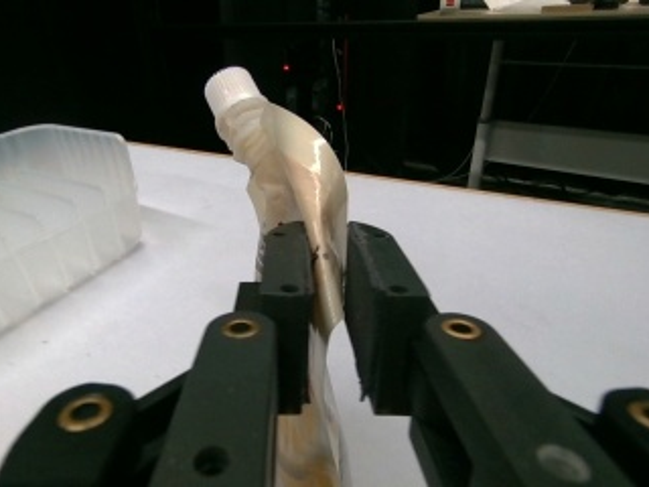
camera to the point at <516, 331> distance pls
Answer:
About 0.28 m.
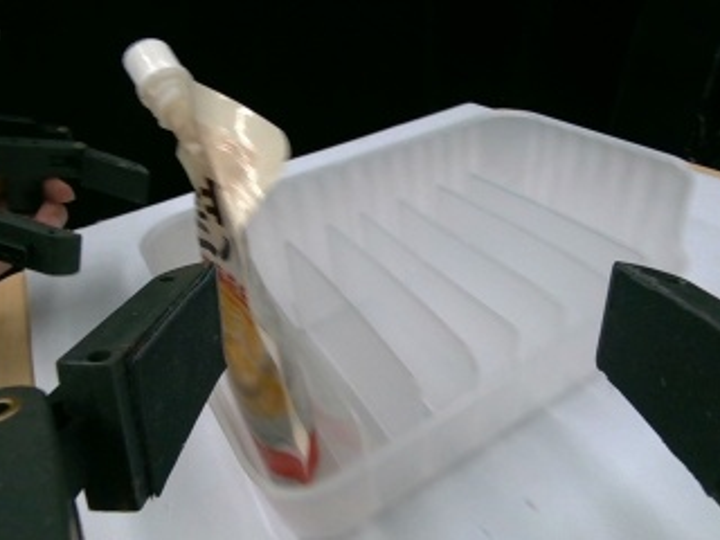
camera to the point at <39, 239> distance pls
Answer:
About 0.23 m.
